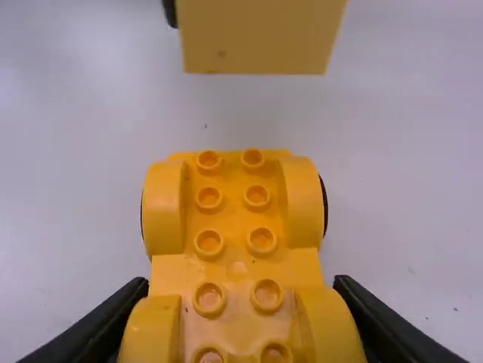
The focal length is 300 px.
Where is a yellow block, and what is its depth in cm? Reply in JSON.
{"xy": [260, 38], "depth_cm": 6.1}
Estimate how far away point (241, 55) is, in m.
0.06
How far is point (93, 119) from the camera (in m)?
0.16
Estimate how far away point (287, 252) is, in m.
0.09
